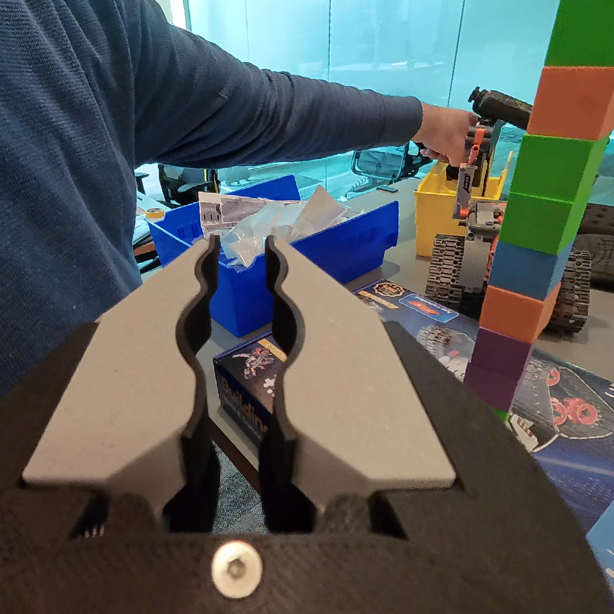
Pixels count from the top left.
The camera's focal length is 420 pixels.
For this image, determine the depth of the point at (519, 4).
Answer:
Approximately 80.3in
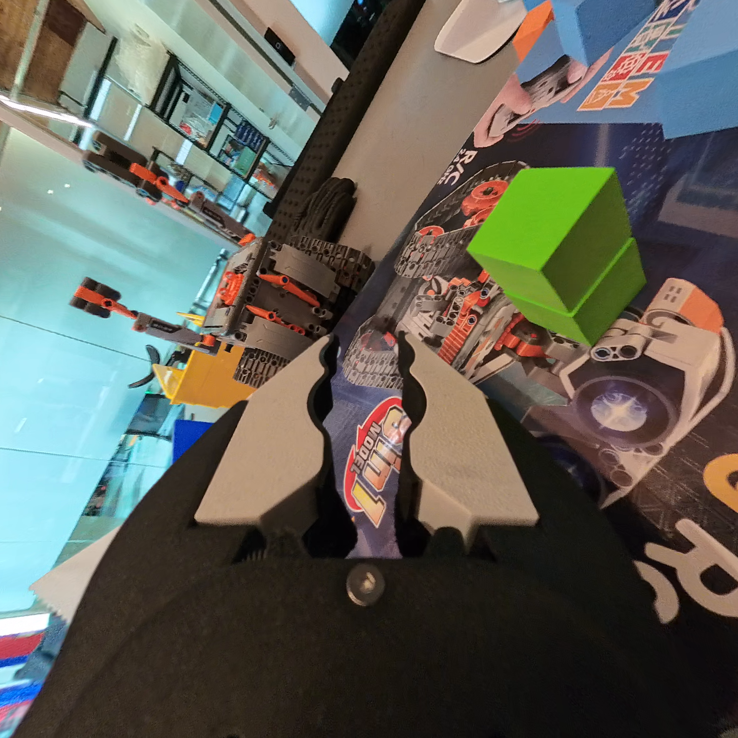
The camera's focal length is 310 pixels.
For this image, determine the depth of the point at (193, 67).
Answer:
Approximately 124.2in
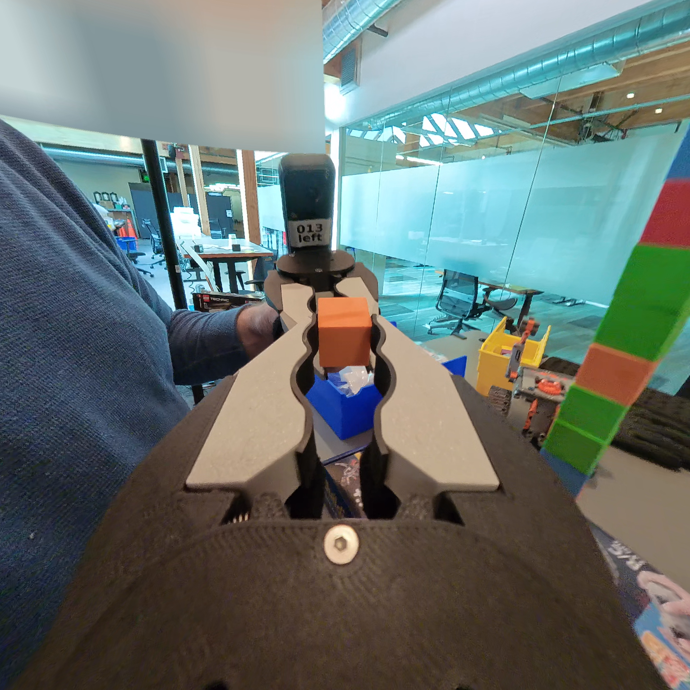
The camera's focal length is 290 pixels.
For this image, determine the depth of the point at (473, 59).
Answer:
Approximately 88.4in
